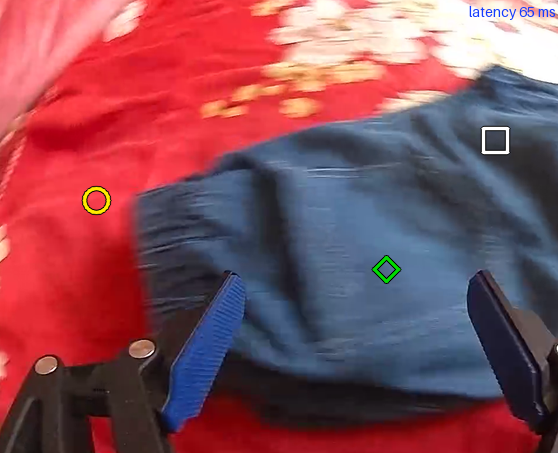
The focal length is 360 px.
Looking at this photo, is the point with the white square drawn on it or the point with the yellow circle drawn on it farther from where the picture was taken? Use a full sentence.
Between the point with the white square drawn on it and the point with the yellow circle drawn on it, the greater distance from the camera belongs to the point with the yellow circle drawn on it.
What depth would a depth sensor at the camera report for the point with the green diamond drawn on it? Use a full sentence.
The camera sees the point with the green diamond drawn on it at a depth of 16.5 centimetres.
